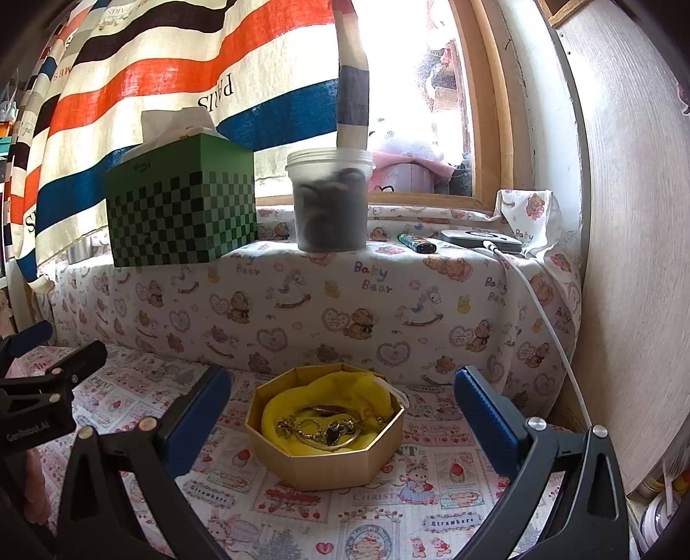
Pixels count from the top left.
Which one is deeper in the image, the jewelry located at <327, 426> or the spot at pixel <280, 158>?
The spot at pixel <280, 158>
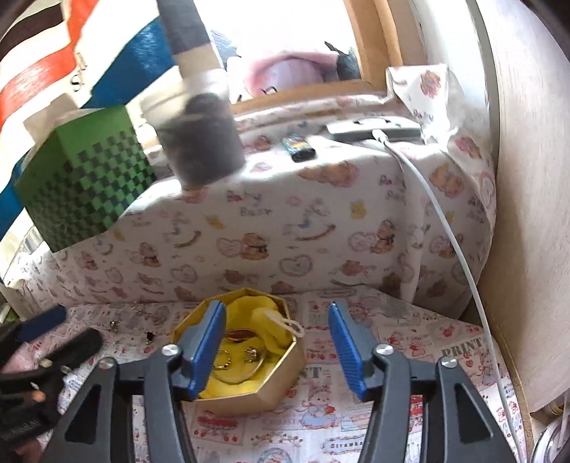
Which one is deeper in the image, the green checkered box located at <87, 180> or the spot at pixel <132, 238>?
The spot at pixel <132, 238>
